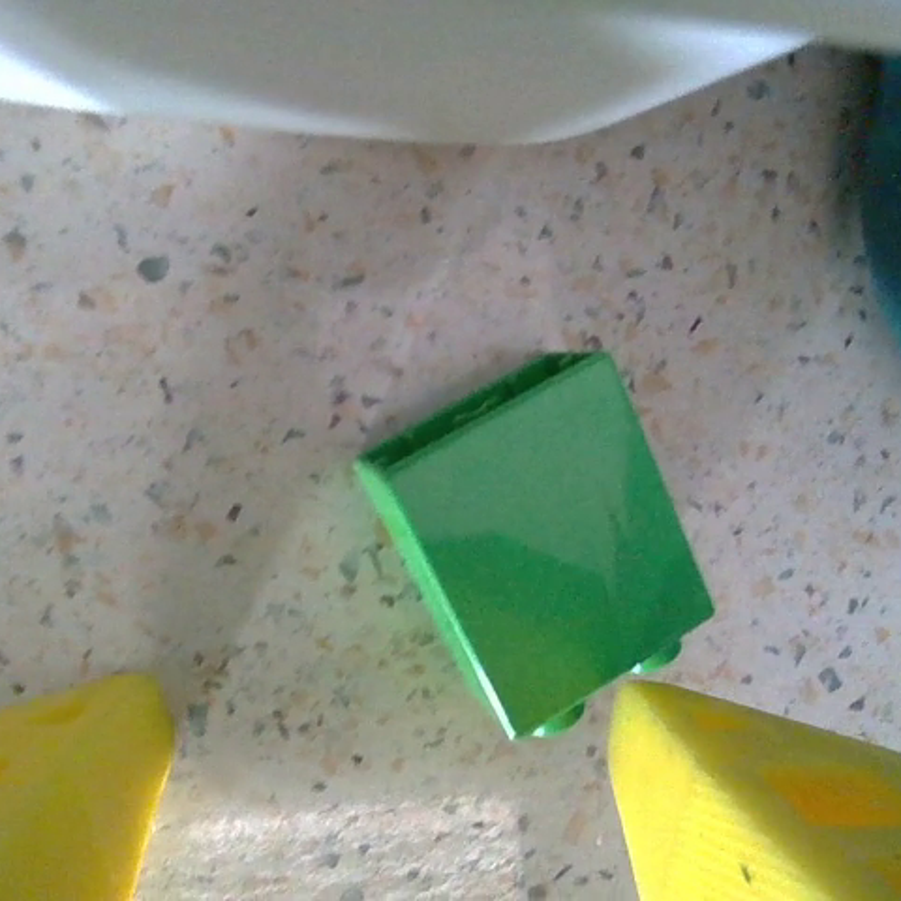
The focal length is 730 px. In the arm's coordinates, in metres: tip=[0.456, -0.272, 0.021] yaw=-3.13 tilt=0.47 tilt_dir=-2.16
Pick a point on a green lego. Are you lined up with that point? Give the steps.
Green lego: pixel (543, 545)
Spot straight below the gripper: (369, 694)
Offset right in the picture ≈ 0.017 m
Offset up in the picture ≈ 0.024 m
Picture right, in the arm's axes = (cos(yaw), sin(yaw)) = (cos(-3.13), sin(-3.13)) = (-1.000, -0.012)
Picture up, in the arm's axes = (-sin(yaw), cos(yaw)) = (0.012, -1.000)
Move = offset right * picture right + offset up * picture up = 0.017 * (-1.000, -0.012) + 0.024 * (0.012, -1.000) = (-0.017, -0.024) m
New position = tip + move = (0.456, -0.272) + (-0.017, -0.024) = (0.439, -0.296) m
Distance to move = sqrt((-0.017)^2 + (-0.024)^2) = 0.029 m
Lined up (within 0.02 m)? 0.029 >= 0.02, so no
